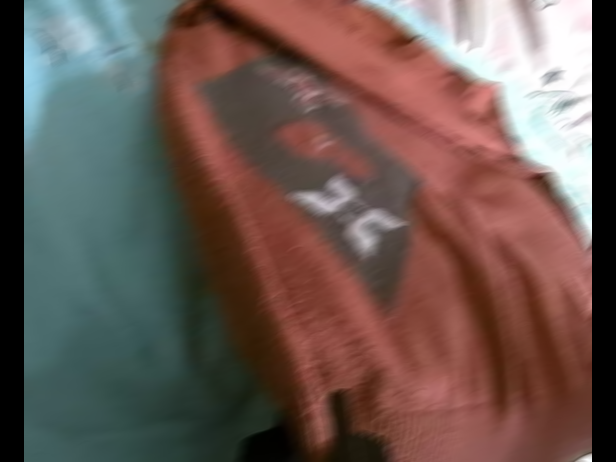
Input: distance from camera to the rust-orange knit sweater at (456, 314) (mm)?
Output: That's 201 mm.
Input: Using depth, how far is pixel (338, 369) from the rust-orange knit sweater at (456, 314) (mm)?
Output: Around 93 mm.
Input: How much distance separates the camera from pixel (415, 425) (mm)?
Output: Around 138 mm.
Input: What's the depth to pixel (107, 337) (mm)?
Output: 109 mm, roughly.
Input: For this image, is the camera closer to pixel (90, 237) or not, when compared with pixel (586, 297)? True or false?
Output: True.
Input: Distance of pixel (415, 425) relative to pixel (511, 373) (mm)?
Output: ~89 mm
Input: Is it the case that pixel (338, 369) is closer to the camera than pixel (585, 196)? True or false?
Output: True.
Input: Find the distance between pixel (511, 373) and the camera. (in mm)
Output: 193 mm, roughly.
